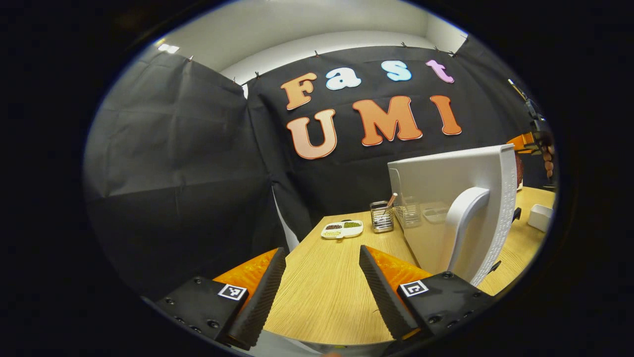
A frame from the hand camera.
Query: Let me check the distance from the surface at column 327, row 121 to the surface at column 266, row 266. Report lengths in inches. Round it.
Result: Between the surface at column 327, row 121 and the surface at column 266, row 266, the distance is 36 in.
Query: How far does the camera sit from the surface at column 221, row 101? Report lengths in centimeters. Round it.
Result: Seen from the camera, the surface at column 221, row 101 lies at a depth of 76 cm.
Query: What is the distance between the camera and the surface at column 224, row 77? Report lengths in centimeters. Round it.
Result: The surface at column 224, row 77 has a depth from the camera of 82 cm.
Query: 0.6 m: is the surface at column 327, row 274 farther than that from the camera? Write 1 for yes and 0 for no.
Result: 0
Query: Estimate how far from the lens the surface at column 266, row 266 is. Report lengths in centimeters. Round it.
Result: The camera sees the surface at column 266, row 266 at a depth of 10 cm.
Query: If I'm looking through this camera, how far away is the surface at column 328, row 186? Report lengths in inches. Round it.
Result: The estimated depth of the surface at column 328, row 186 from the camera is 37 in.
